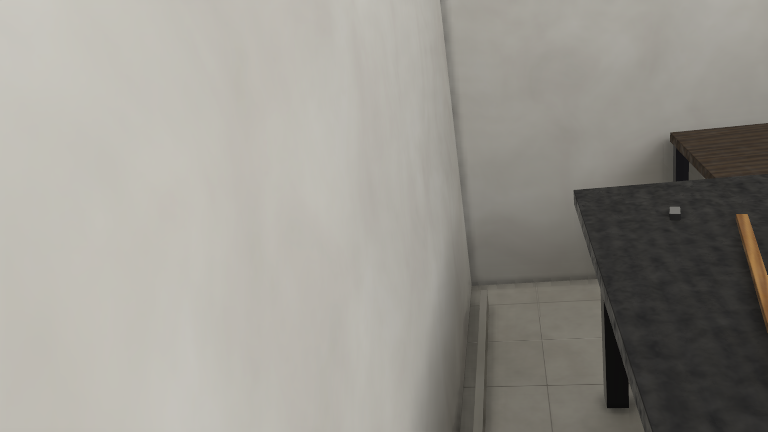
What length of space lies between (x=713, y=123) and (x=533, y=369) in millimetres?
1267

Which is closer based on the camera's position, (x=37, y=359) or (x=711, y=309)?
(x=37, y=359)

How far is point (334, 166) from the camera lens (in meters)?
0.90

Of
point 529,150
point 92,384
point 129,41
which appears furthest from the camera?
point 529,150

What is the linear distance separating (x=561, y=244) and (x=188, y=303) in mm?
2638

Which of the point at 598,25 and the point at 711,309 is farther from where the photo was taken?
the point at 598,25

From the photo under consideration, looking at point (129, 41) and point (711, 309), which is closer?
point (129, 41)

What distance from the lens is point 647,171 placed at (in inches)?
108.36

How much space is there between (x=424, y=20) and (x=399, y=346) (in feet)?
3.95

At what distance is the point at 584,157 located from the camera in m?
2.77

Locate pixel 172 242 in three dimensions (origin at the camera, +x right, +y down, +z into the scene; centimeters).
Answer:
(-15.4, 1.9, 46.6)

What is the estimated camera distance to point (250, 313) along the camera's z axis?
589 millimetres

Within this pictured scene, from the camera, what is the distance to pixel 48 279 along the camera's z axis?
342 millimetres

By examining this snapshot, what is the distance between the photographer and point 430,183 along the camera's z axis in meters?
1.90

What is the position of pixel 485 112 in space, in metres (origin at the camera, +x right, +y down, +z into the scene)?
(0.439, -0.448, 2.773)

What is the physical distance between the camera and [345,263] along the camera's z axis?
91.8 cm

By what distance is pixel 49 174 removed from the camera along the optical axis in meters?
0.35

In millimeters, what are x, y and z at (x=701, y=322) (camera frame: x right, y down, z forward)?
(606, 203, 1223)

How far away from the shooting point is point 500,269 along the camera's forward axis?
119.42 inches

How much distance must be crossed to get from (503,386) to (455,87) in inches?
49.38

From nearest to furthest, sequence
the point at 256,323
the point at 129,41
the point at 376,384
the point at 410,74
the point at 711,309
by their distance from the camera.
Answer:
the point at 129,41, the point at 256,323, the point at 376,384, the point at 711,309, the point at 410,74

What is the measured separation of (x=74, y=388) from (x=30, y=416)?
3.4 cm

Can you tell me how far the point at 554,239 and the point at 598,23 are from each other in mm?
956
